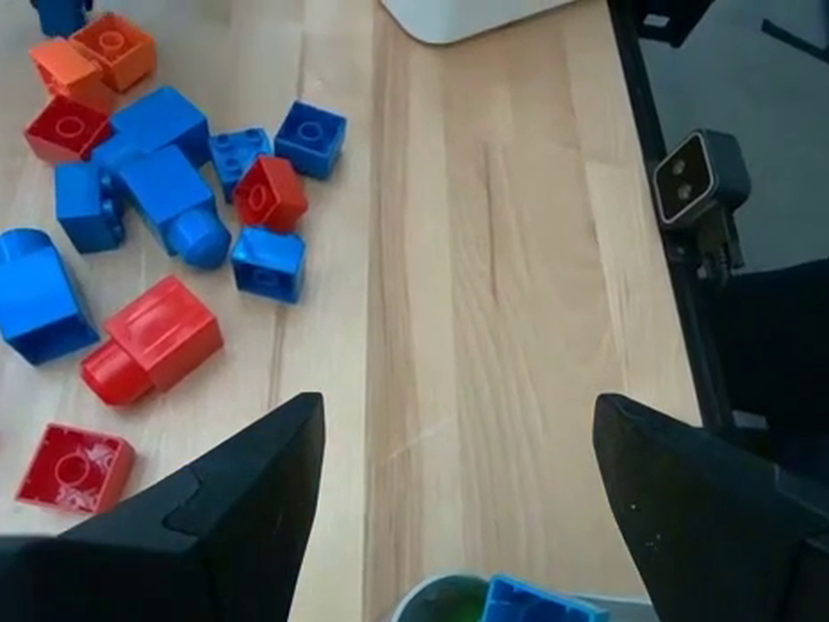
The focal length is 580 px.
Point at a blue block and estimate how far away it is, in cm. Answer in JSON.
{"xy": [32, 294], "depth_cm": 24.2}
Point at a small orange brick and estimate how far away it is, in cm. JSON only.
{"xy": [68, 72], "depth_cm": 29.7}
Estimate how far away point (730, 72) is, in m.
1.666
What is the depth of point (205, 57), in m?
0.353
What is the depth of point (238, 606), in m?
0.068
